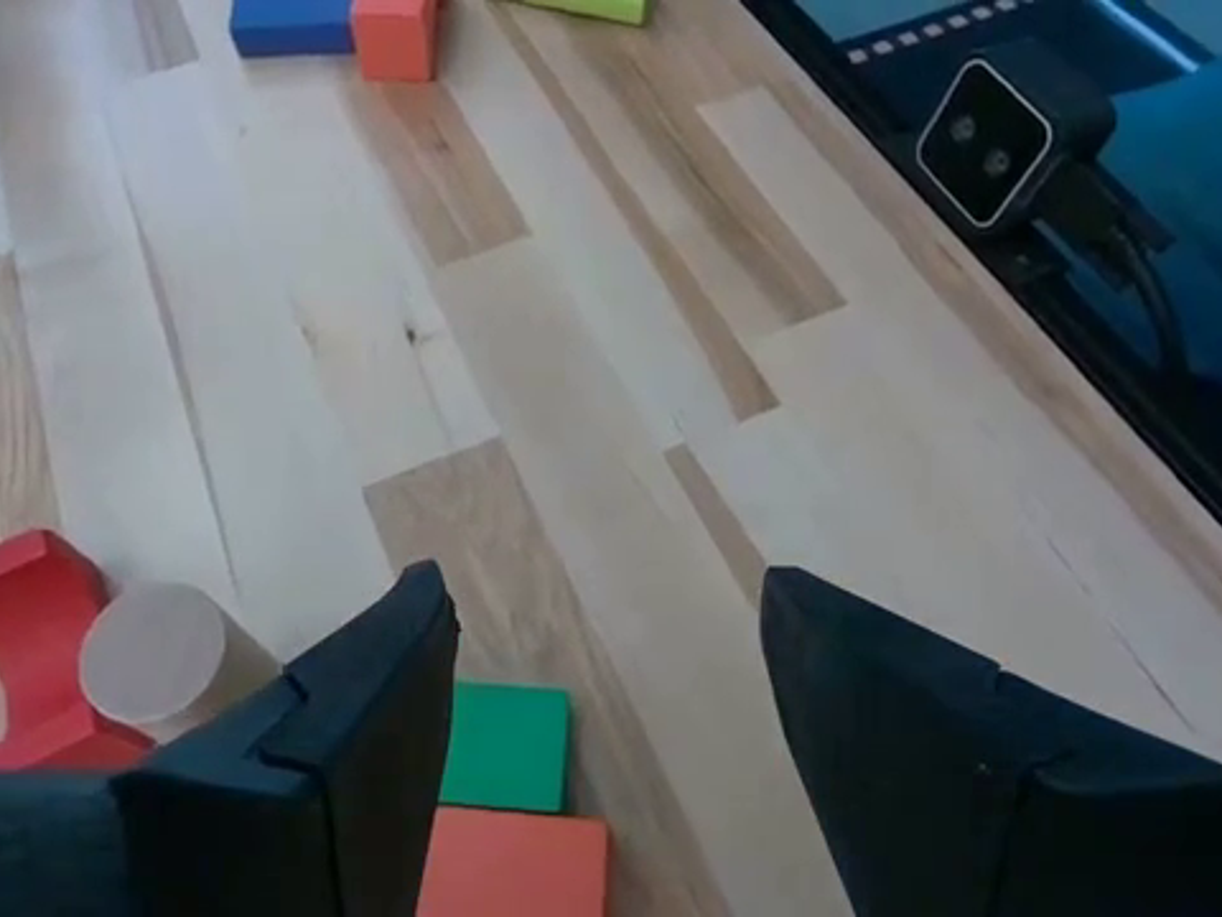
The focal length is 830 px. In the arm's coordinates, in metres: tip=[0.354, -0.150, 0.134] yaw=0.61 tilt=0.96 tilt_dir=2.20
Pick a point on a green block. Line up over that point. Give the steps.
Green block: at (505, 747)
Spot straight below the gripper: (591, 814)
Offset right in the image ≈ -0.022 m
Offset up in the image ≈ 0.013 m
Image right, in the arm's axes = (cos(yaw), sin(yaw)) = (cos(0.61), sin(0.61)) = (0.820, 0.573)
Image up, in the arm's axes = (-sin(yaw), cos(yaw)) = (-0.573, 0.820)
Move = offset right × image right + offset up × image up = -0.022 × (0.820, 0.573) + 0.013 × (-0.573, 0.820) = (-0.025, -0.002) m
New position = tip + move = (0.354, -0.150) + (-0.025, -0.002) = (0.329, -0.152) m
Length of the move = √((-0.025)² + (-0.002)²) = 0.025 m
Lined up to begin with (within 0.02 m)? 0.025 ≥ 0.02, so no
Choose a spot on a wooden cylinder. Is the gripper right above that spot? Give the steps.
Wooden cylinder: at (166, 666)
Spot straight below the gripper: (591, 814)
Offset right in the image ≈ -0.087 m
Offset up in the image ≈ 0.016 m
Image right, in the arm's axes = (cos(yaw), sin(yaw)) = (cos(0.61), sin(0.61)) = (0.820, 0.573)
Image up, in the arm's axes = (-sin(yaw), cos(yaw)) = (-0.573, 0.820)
Move = offset right × image right + offset up × image up = -0.087 × (0.820, 0.573) + 0.016 × (-0.573, 0.820) = (-0.081, -0.037) m
New position = tip + move = (0.354, -0.150) + (-0.081, -0.037) = (0.273, -0.187) m
Length of the move = √((-0.081)² + (-0.037)²) = 0.089 m
Lined up (within 0.02 m)? 0.089 ≥ 0.02, so no
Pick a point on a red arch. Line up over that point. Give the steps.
Red arch: at (14, 612)
Spot straight below the gripper: (591, 814)
Offset right in the image ≈ -0.150 m
Offset up in the image ≈ 0.045 m
Image right, in the arm's axes = (cos(yaw), sin(yaw)) = (cos(0.61), sin(0.61)) = (0.820, 0.573)
Image up, in the arm's axes = (-sin(yaw), cos(yaw)) = (-0.573, 0.820)
Move = offset right × image right + offset up × image up = -0.150 × (0.820, 0.573) + 0.045 × (-0.573, 0.820) = (-0.149, -0.049) m
New position = tip + move = (0.354, -0.150) + (-0.149, -0.049) = (0.205, -0.199) m
Length of the move = √((-0.149)² + (-0.049)²) = 0.157 m
Lined up to begin with (within 0.02 m)? 0.157 ≥ 0.02, so no
